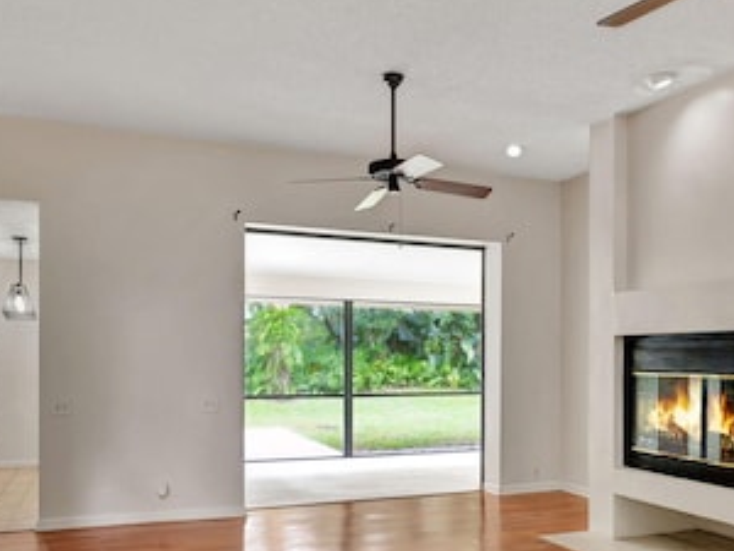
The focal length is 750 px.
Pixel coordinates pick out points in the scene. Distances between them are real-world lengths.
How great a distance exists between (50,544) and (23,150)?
2.81 meters

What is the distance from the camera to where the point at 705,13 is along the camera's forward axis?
371 cm

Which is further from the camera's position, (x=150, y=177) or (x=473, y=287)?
(x=473, y=287)

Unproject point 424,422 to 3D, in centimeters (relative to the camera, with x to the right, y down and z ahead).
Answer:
(81, 204, 1011)

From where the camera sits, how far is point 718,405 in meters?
4.32

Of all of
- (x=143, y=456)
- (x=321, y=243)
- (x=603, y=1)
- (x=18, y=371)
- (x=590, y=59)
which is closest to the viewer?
(x=603, y=1)

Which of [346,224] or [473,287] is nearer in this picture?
[346,224]

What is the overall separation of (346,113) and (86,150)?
80.0 inches

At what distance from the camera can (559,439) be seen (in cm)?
688

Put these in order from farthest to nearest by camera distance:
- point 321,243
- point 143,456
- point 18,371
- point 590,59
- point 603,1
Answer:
point 18,371 → point 321,243 → point 143,456 → point 590,59 → point 603,1

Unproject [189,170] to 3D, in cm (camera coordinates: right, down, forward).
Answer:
(-137, -80, 607)

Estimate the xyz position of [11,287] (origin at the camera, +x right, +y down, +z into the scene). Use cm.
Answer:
(-414, 18, 904)

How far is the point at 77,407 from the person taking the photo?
221 inches

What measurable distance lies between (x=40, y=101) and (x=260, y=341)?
4.64 m

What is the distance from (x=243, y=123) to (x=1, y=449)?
232 inches

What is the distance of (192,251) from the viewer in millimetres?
5997

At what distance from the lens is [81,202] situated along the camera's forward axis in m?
5.80

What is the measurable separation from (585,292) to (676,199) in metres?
2.06

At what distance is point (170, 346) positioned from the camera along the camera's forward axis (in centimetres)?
587

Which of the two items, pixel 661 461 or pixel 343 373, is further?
pixel 343 373

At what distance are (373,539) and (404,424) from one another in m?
4.91

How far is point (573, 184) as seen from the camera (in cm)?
701

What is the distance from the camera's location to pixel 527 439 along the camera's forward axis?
22.2ft
